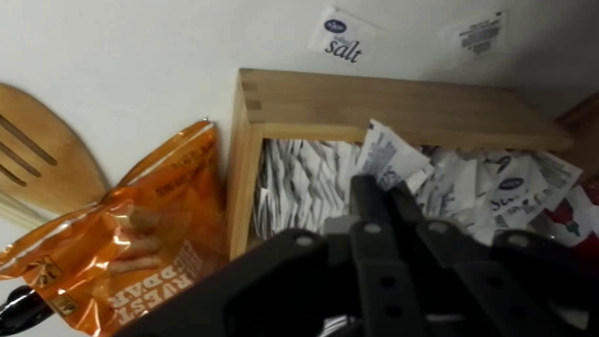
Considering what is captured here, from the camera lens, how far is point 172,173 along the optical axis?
258mm

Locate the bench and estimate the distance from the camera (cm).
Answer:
(60, 10), 22.9 cm

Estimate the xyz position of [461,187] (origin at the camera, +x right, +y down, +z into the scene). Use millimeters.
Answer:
(83, 10, 250)

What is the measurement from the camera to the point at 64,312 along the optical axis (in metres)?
0.238

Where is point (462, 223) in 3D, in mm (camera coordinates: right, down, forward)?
(87, 30, 261)

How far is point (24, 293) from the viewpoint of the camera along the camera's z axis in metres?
0.316

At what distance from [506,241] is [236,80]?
0.596 feet

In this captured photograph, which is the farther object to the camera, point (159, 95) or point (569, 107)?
point (569, 107)

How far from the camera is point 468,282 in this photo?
0.323 ft

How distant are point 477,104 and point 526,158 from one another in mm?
43

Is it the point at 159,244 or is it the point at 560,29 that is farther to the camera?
the point at 560,29

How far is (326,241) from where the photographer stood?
0.123m

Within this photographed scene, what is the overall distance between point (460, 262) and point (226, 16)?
0.605ft

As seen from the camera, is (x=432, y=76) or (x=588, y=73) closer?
(x=432, y=76)

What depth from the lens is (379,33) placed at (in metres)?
0.267

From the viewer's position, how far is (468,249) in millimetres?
120

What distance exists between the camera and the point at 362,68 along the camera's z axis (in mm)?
278

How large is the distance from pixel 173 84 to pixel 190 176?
0.051 metres
